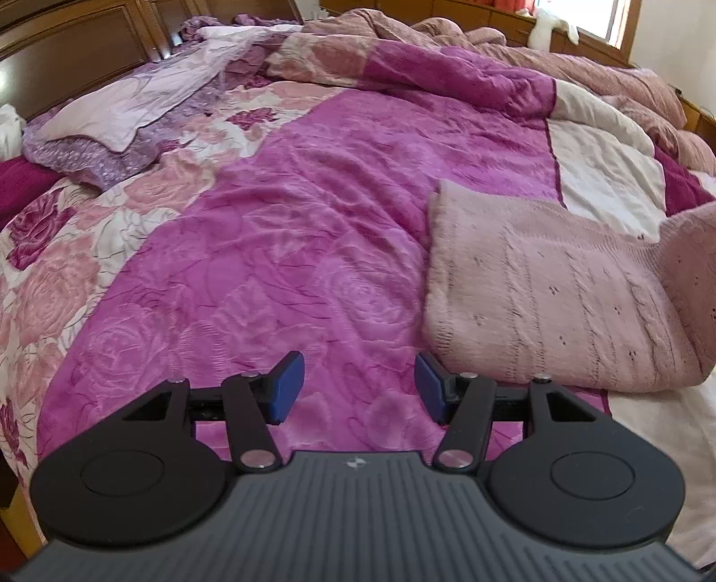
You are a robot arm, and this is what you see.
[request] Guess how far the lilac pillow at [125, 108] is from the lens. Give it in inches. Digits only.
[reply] 14.2
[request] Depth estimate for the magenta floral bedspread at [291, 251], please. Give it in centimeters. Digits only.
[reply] 27.4
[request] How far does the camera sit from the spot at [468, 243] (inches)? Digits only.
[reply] 10.3
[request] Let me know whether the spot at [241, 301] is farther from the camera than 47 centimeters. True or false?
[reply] False
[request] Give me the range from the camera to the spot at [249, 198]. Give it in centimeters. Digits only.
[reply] 31.4
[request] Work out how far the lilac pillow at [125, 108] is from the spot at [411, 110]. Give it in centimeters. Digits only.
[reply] 46.8
